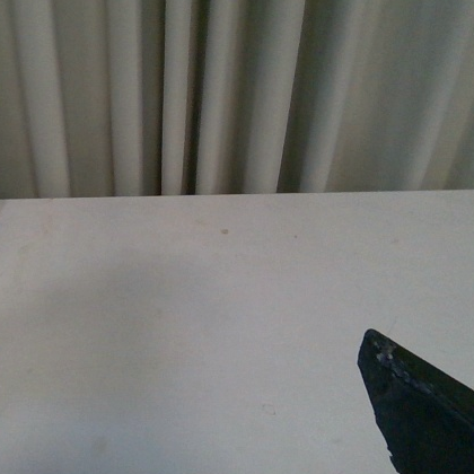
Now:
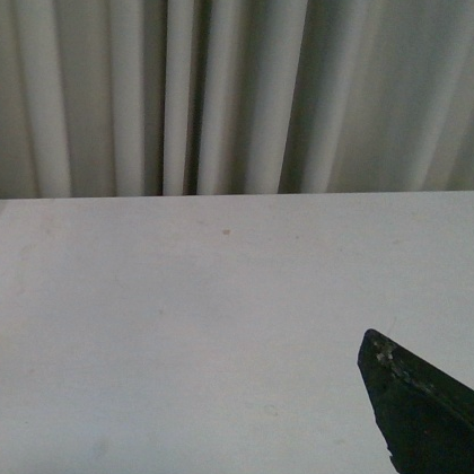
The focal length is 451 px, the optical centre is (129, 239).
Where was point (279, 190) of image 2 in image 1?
[277, 189]
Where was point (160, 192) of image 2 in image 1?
[159, 192]
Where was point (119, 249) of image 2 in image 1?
[117, 249]
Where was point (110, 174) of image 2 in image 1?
[108, 174]
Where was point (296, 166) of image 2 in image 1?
[294, 166]
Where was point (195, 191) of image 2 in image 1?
[194, 190]
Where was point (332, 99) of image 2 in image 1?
[330, 99]
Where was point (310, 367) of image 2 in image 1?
[309, 366]
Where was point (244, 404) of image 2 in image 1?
[242, 403]
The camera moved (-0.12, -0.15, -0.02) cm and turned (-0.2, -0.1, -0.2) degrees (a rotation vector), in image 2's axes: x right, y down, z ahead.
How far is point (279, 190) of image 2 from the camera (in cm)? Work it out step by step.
Same point in image 1: (277, 189)
Lens distortion: small
With the camera's turn undone = (277, 189) rotated by (0.2, 0.1, 0.2) degrees = (278, 188)
Disparity in y = 188 − 190 = -2 px, too small to triangulate
Depth by eye ≈ 61.5 cm
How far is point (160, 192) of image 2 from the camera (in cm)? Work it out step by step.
Same point in image 1: (159, 192)
Lens distortion: small
With the camera's turn undone = (159, 192) rotated by (0.2, 0.1, 0.2) degrees = (160, 191)
Disparity in y = 191 − 192 = -1 px, too small to triangulate
Depth by eye ≈ 62.5 cm
